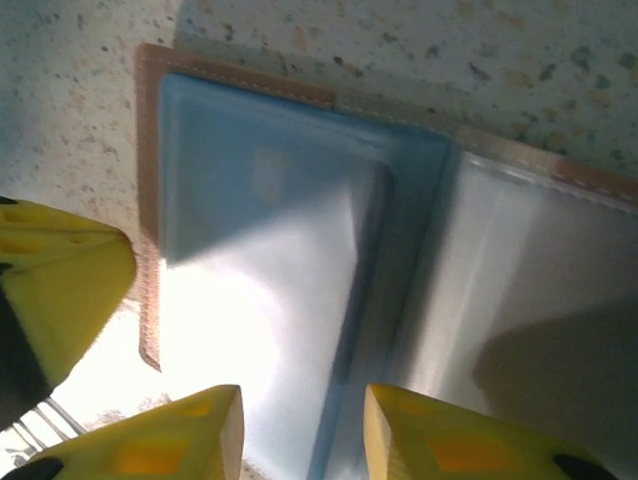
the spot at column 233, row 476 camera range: 8.2 centimeters.
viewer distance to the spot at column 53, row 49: 14.5 centimeters.
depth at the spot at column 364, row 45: 9.0 centimeters.
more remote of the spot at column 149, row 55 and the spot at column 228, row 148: The spot at column 149, row 55.
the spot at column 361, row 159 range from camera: 8.2 centimeters.
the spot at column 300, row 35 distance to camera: 9.7 centimeters.
